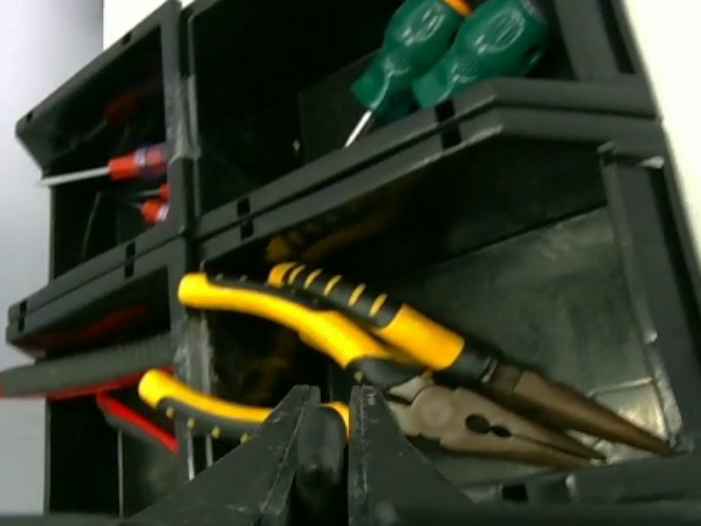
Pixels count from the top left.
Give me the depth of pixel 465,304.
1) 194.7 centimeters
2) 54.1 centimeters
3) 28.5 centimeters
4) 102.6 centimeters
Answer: 3
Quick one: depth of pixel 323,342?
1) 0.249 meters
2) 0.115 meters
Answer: 1
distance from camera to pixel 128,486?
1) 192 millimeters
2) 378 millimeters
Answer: 2
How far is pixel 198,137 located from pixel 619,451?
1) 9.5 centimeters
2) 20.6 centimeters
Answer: 2
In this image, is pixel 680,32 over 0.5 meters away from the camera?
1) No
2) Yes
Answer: 1
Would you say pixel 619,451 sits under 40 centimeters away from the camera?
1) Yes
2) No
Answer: 1
